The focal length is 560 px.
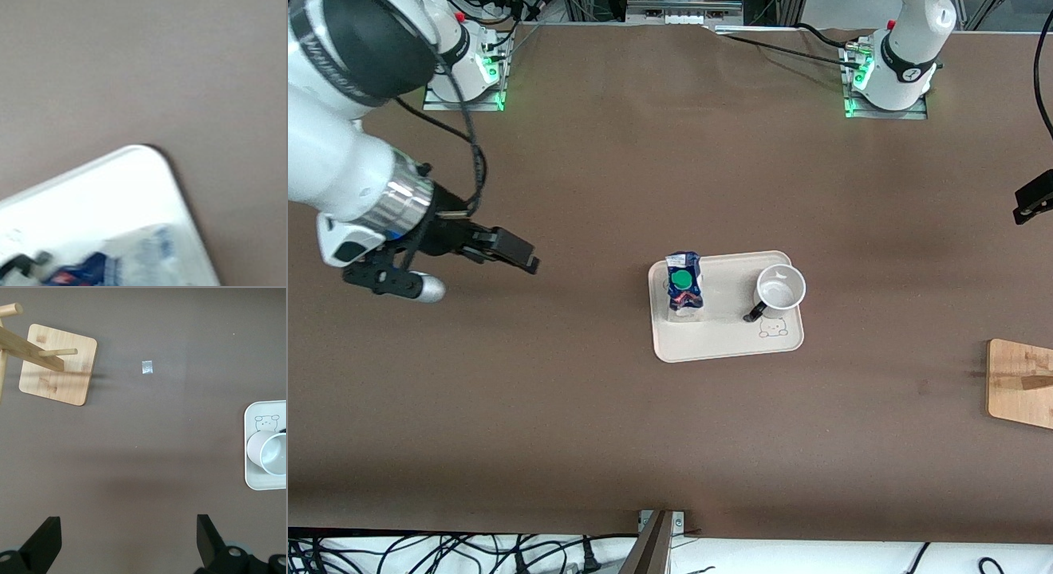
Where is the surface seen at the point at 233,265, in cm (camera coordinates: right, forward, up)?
(9.2, 55.4, -12.4)

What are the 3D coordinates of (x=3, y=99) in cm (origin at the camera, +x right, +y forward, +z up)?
(-15.5, 64.9, 4.7)

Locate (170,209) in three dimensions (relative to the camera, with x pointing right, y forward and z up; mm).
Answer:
(29, 571, -68)

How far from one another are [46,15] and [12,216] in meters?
0.234

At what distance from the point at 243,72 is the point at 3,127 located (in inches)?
11.39

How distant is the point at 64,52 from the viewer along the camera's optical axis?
604 millimetres

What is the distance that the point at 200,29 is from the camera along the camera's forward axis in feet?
1.753

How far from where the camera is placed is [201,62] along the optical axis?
538 millimetres

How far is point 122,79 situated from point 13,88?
0.451ft

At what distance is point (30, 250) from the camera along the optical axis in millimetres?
662

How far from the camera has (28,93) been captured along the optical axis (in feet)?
2.076

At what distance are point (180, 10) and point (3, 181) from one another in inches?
11.46

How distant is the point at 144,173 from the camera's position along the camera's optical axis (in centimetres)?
57.8

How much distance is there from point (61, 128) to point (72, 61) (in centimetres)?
7.4

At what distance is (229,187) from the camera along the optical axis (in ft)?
1.785

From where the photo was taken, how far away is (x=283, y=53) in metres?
0.502

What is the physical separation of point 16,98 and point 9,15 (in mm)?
89

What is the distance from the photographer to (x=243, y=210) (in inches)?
21.30
